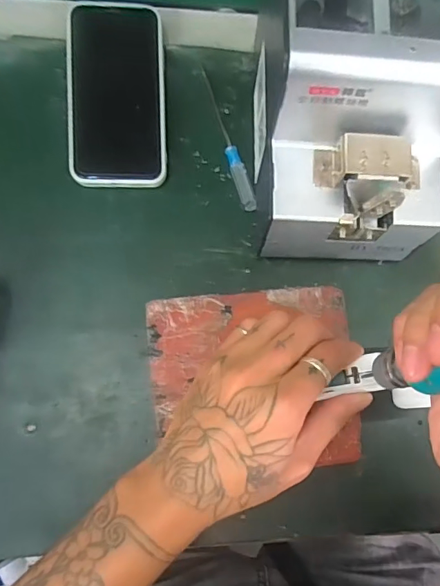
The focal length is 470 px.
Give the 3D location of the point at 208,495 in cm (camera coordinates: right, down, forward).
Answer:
(-0.7, 11.5, 25.4)

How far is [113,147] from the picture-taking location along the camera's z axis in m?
0.405

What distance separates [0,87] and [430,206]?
34.0 centimetres

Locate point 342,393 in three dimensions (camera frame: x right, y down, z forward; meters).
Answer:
(0.079, 0.065, 0.290)

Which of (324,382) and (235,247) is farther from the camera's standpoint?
(235,247)

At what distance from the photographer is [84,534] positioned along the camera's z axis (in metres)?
0.261

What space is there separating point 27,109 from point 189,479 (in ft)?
1.033

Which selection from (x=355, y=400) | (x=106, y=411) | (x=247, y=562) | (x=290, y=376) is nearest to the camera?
(x=290, y=376)

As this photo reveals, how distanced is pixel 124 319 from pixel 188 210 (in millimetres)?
104

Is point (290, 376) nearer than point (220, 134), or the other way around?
point (290, 376)

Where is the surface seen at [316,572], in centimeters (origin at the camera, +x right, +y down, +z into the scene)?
(10.5, 30.8, 46.9)

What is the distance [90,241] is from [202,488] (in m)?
0.217

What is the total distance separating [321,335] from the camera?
10.88 inches

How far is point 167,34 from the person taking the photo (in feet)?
1.456

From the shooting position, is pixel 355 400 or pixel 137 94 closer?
pixel 355 400

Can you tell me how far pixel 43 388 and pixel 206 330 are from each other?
129 millimetres

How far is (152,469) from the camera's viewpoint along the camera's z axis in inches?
10.68

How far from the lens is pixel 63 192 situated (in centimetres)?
39.2

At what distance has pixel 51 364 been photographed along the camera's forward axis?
356mm

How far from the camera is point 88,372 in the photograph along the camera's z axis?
36.0 cm

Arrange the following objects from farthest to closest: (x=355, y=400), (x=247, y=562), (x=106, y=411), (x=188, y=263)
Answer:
(x=247, y=562)
(x=188, y=263)
(x=106, y=411)
(x=355, y=400)

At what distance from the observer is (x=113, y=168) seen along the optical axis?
402 mm

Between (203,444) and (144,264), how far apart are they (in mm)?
176
